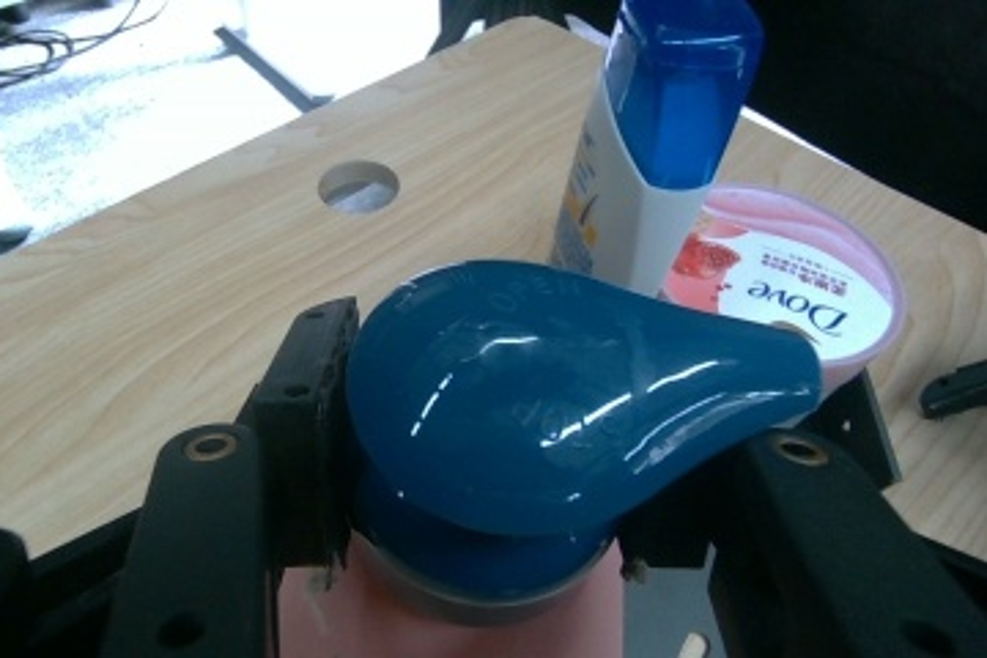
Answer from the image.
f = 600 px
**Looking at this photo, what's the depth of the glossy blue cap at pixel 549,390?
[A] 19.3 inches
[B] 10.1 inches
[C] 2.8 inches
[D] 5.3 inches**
C

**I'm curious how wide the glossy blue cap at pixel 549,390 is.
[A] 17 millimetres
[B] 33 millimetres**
B

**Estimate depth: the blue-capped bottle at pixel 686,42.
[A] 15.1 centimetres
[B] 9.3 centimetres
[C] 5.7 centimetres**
A

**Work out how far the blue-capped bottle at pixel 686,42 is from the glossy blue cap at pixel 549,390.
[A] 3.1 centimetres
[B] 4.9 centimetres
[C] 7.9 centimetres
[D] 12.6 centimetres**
D

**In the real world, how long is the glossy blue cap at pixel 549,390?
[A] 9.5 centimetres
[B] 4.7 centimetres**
B

